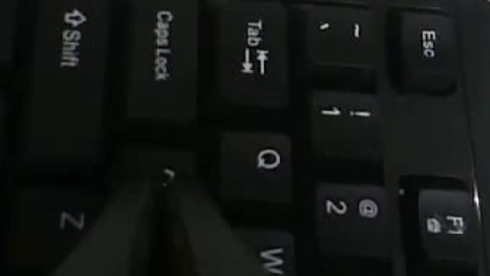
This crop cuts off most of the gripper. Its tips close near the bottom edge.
### Is the keyboard located at [340, 114] inside 90mm of the manipulator's finger tips?
Yes

